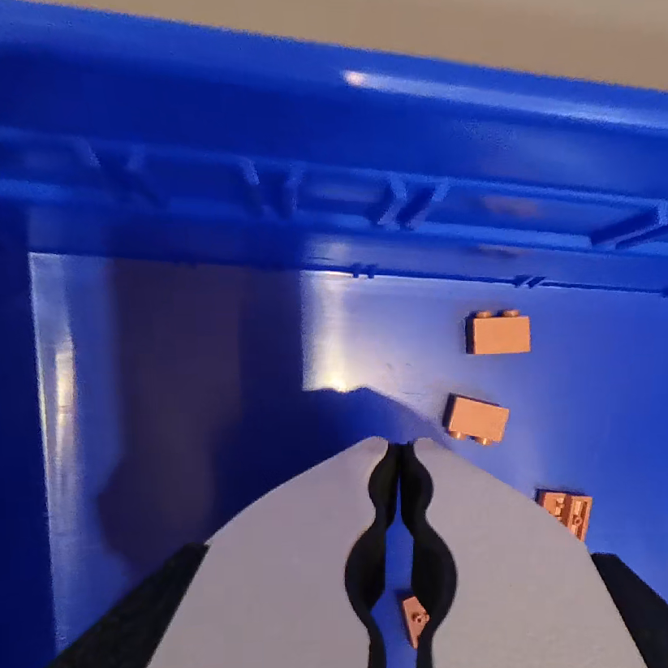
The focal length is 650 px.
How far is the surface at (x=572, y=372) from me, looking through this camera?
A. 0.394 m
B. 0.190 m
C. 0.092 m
B.
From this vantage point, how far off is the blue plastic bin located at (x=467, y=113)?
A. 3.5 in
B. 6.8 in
A.
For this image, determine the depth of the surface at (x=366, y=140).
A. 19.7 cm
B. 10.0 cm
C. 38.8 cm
B.
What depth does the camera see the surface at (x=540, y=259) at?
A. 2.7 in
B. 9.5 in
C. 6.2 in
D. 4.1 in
C.
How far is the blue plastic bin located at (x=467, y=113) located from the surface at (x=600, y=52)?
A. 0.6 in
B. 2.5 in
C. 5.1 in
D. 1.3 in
C.
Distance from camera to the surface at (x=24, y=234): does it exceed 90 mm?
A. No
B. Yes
B.
